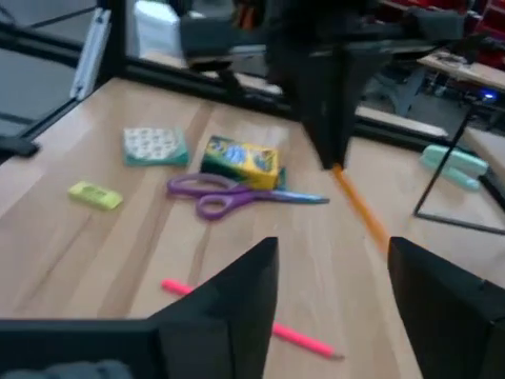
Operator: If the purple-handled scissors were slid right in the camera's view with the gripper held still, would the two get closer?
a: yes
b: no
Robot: a
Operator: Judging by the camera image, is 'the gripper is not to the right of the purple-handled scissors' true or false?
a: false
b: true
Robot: a
